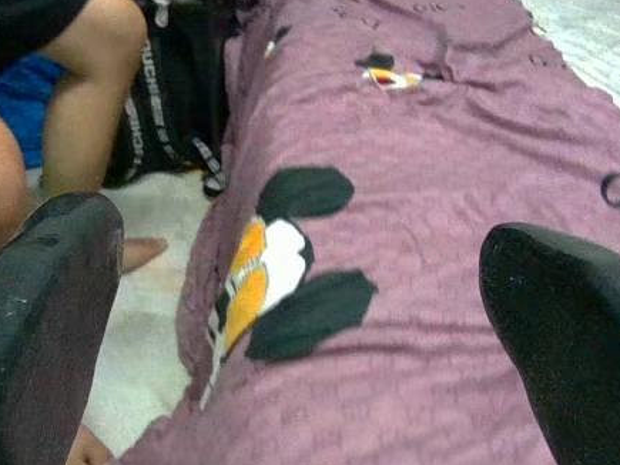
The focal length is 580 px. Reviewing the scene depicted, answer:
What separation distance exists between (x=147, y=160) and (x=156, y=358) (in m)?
0.506

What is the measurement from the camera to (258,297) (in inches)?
18.73

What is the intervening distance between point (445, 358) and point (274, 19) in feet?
2.787

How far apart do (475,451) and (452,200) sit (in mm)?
273

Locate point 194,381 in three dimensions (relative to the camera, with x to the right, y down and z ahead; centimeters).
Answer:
(-16.2, 20.6, 81.2)

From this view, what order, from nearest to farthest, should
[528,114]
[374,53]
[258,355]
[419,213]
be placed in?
1. [258,355]
2. [419,213]
3. [528,114]
4. [374,53]

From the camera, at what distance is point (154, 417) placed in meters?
0.839

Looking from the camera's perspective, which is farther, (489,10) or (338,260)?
(489,10)

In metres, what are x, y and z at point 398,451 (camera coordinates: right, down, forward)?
(0.045, 0.114, 0.316)

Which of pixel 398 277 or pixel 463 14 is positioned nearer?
pixel 398 277

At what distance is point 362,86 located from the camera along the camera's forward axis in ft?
2.427

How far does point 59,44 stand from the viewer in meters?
0.773

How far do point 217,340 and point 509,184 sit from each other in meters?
0.316

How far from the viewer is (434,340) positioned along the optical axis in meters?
0.386

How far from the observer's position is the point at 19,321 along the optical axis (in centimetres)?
6.1

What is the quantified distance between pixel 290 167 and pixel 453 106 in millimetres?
230

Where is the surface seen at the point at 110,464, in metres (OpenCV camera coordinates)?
(-0.263, 0.304, 0.767)

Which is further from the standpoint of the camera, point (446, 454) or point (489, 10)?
point (489, 10)

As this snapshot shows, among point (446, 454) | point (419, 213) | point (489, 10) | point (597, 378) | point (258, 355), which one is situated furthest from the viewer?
point (489, 10)

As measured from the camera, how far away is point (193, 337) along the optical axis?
91.9cm

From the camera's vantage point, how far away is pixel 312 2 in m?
1.004

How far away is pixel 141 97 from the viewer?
3.898 ft
